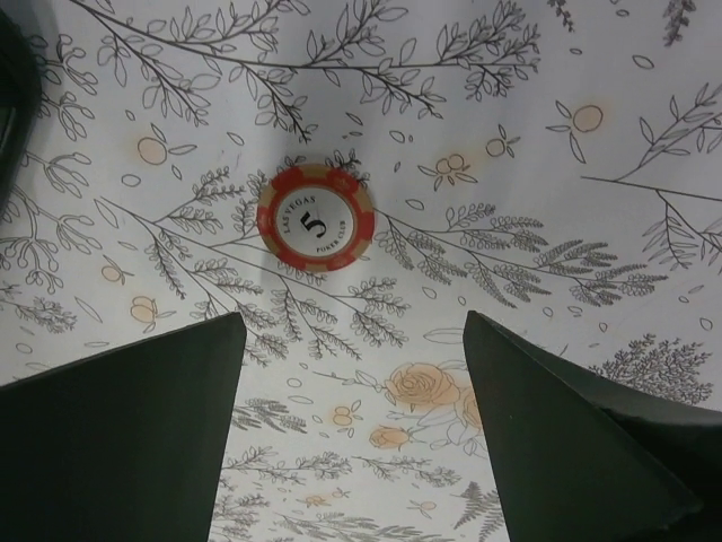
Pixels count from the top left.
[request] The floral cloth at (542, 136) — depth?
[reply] ~135 millimeters
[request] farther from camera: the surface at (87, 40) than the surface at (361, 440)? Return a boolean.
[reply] false
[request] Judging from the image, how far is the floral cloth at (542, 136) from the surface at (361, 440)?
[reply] ~160 millimeters
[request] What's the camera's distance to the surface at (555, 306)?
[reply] ~170 millimeters
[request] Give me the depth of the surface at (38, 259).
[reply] ~163 millimeters
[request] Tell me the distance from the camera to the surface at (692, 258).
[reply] ~157 millimeters
